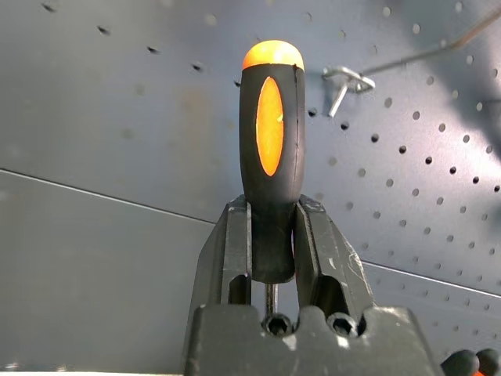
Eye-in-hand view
Does a 4.7 centimetres opening suffice to grasp the screwdriver @ (x=272, y=156) across its width?
Answer:
yep
Looking at this picture, how long is the screwdriver @ (x=272, y=156) in cm? Tell me briefly.
Answer:
Approximately 8.9 centimetres.
Depth of the screwdriver @ (x=272, y=156) from the viewer in cm? Tell me briefly.
Answer:
The camera is 11.1 centimetres from the screwdriver @ (x=272, y=156).
